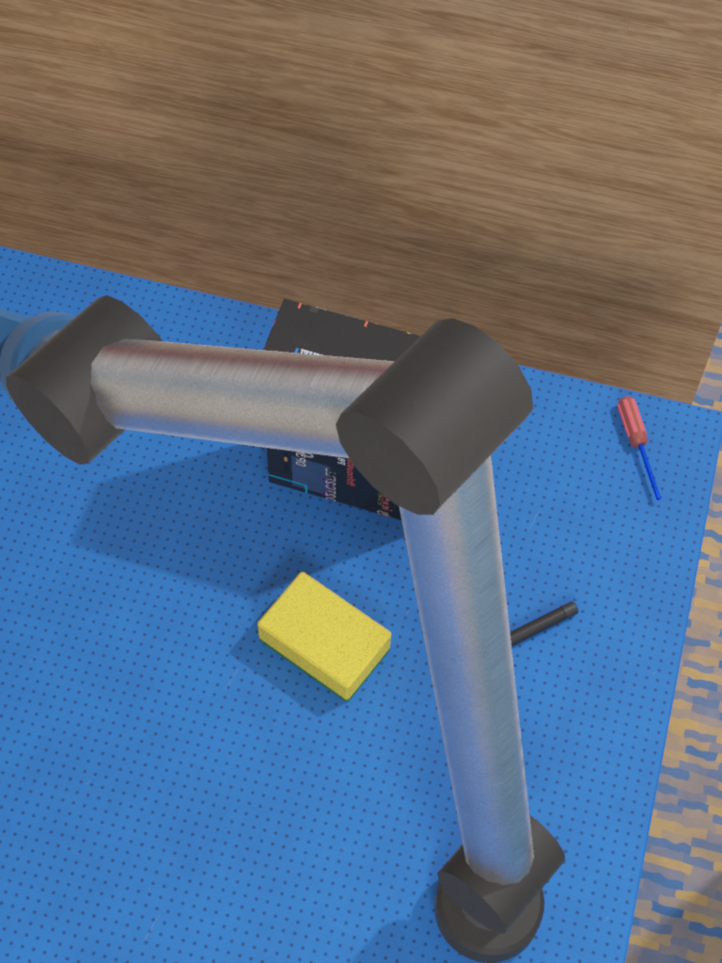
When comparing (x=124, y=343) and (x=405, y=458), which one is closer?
(x=405, y=458)

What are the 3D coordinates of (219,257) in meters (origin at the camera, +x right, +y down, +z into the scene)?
(-0.185, -0.294, 2.212)

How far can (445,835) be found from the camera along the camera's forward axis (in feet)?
4.638

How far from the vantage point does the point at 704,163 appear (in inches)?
71.69

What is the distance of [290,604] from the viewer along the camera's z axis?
1473mm

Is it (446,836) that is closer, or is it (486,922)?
(486,922)

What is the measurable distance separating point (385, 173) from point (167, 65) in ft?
0.915

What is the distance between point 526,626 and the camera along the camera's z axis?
1493 millimetres

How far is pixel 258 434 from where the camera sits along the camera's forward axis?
87.0 centimetres

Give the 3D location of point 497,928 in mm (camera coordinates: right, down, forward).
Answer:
(102, 333, 1259)

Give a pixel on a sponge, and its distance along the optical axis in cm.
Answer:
[324,637], 145.8 cm

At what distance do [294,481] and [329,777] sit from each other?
0.280m

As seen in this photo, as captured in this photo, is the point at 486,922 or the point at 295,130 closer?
the point at 486,922

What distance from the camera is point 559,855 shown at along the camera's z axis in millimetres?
1262

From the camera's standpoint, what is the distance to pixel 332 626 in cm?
146.3

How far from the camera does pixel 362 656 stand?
4.758 ft

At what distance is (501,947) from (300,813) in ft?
0.668

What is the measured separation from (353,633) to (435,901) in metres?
0.239
